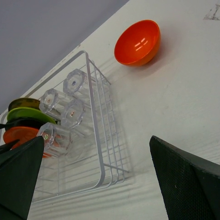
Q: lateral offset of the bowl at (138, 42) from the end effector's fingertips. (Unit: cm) right by 10.2
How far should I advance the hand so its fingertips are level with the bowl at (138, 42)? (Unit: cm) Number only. 32.9
